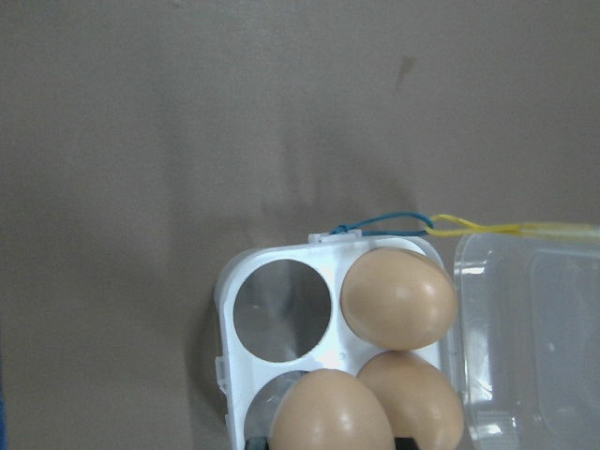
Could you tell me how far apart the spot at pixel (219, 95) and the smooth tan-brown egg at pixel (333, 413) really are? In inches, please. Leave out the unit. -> 5.6
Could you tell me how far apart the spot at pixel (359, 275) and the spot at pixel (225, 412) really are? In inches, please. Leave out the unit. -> 3.6
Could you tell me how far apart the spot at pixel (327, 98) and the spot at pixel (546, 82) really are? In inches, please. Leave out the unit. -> 5.6
